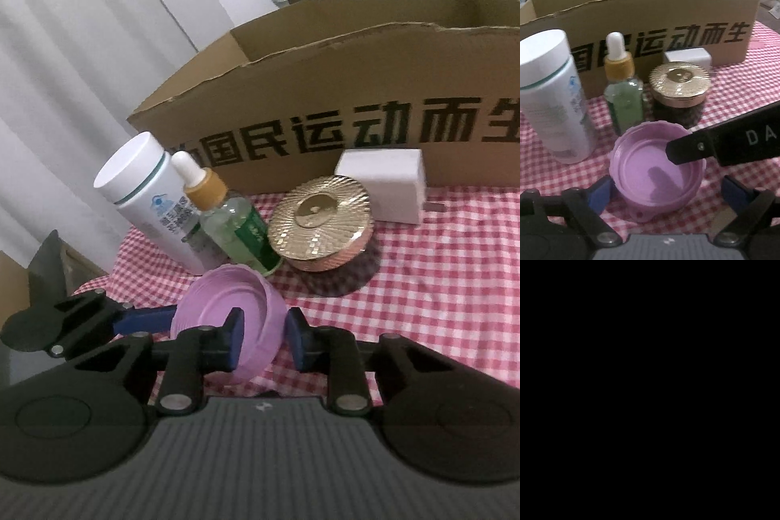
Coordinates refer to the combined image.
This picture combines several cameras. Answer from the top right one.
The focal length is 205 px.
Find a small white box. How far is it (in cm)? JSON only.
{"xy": [688, 56], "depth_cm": 20.8}
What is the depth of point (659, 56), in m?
0.220
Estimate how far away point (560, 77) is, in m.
0.114
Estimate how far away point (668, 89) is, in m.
0.169
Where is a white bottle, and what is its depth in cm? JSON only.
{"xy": [547, 97], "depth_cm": 11.4}
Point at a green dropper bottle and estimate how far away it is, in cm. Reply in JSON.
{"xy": [624, 89], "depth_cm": 14.7}
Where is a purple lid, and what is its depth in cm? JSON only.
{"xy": [657, 168], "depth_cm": 14.6}
